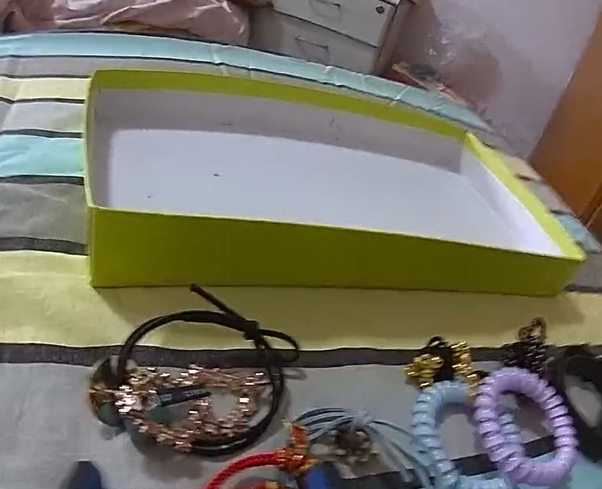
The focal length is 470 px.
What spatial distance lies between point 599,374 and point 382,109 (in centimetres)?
22.3

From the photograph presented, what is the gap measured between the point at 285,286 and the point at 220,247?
0.125ft

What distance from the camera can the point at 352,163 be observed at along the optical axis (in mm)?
303

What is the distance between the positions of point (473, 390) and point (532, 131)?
5.759ft

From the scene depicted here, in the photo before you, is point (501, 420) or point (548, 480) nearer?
point (548, 480)

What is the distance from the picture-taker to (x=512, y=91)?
158.0 cm

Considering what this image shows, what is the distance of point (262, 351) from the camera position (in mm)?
155

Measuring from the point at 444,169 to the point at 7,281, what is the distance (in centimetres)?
31.6

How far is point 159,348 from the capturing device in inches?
5.82

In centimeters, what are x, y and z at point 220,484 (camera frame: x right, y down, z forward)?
(-2.1, 6.5, 11.4)

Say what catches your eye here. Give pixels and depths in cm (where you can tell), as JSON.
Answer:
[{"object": "purple coil tie", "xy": [519, 418]}, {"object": "empty lime-green box", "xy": [290, 258], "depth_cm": 17.9}, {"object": "blue coil tie", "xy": [451, 449]}]

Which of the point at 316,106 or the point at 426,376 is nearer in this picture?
the point at 426,376

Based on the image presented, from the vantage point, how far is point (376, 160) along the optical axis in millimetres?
321

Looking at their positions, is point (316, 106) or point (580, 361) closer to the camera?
point (580, 361)

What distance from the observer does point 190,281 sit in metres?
0.17

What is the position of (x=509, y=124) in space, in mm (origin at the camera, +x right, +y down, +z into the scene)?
(802, -487, 1647)

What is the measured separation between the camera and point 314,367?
0.16m

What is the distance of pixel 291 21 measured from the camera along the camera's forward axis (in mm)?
1286
